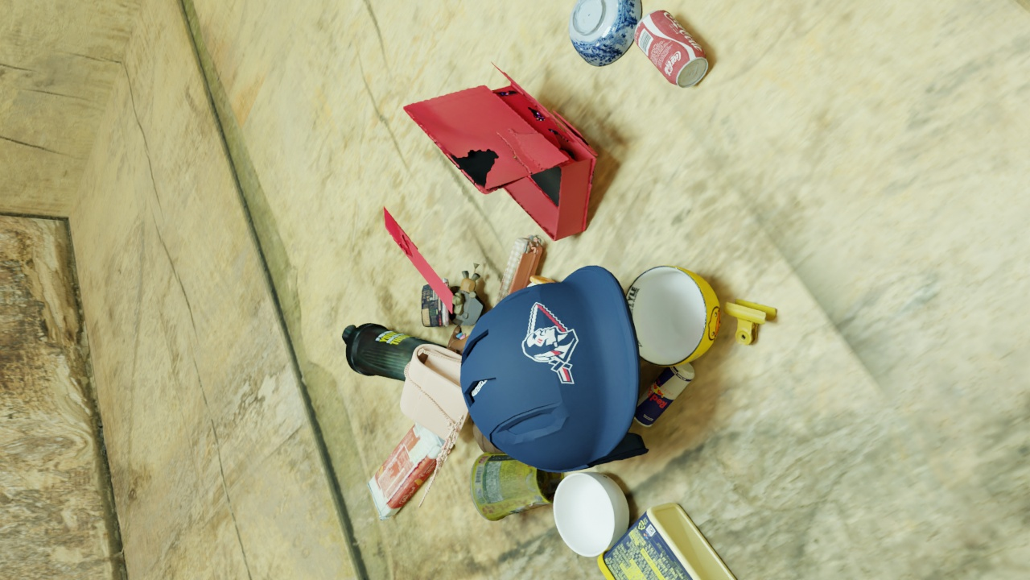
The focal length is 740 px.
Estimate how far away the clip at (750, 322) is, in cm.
83.2
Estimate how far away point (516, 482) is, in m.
0.996
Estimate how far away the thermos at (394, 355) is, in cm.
127.8
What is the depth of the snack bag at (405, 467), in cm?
127.8
